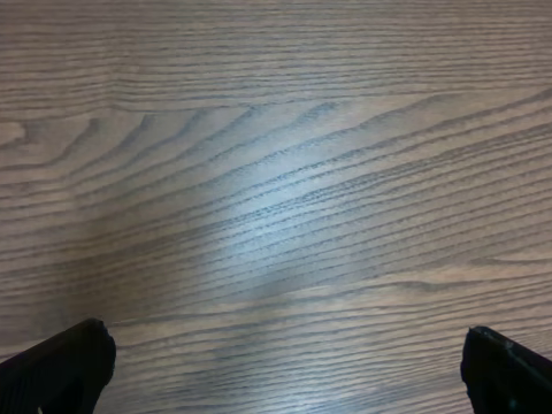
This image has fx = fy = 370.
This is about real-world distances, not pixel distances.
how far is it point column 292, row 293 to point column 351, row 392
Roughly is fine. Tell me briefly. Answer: About 7 cm, straight-line.
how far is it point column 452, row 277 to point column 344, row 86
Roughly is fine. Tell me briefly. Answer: About 15 cm, straight-line.
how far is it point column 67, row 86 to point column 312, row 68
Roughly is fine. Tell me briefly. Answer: About 15 cm, straight-line.
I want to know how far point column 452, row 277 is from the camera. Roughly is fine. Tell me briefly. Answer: The depth is 25 cm.
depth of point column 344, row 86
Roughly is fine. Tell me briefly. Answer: Somewhere near 25 cm.
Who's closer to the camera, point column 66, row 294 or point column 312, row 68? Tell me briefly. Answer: Point column 66, row 294 is closer to the camera.
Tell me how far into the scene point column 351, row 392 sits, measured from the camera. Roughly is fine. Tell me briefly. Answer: Depth: 24 cm.
